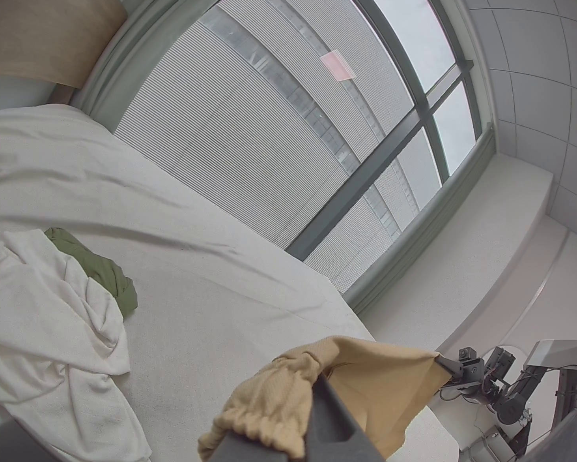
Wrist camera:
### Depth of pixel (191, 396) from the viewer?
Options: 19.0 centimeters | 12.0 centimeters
19.0 centimeters

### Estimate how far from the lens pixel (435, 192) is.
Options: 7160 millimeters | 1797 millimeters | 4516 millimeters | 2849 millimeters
1797 millimeters

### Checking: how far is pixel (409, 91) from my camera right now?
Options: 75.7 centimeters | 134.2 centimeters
134.2 centimeters

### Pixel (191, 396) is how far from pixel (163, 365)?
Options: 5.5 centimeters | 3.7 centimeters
5.5 centimeters

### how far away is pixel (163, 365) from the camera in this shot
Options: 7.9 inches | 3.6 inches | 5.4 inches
7.9 inches

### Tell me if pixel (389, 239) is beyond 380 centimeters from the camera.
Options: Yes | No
No

